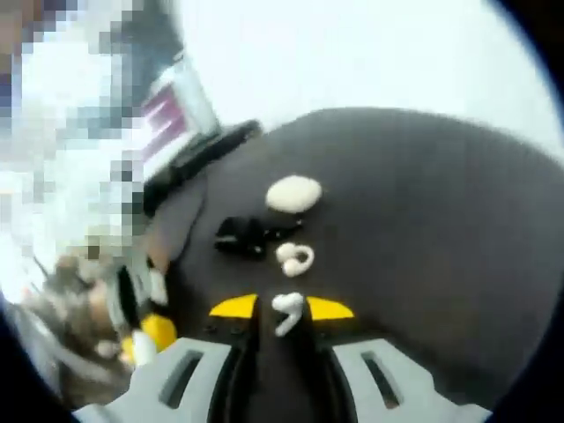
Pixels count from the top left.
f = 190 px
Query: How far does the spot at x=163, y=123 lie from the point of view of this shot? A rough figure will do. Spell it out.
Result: fifty-three centimetres
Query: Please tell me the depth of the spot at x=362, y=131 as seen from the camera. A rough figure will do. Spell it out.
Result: thirty-two centimetres
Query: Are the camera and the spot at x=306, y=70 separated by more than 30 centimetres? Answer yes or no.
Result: yes
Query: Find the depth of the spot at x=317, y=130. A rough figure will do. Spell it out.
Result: forty-two centimetres
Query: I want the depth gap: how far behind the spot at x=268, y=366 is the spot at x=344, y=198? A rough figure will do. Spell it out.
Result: ten centimetres
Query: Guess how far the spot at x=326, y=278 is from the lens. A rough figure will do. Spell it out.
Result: thirteen centimetres
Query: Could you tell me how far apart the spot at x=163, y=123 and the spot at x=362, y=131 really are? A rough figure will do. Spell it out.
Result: sixty-five centimetres
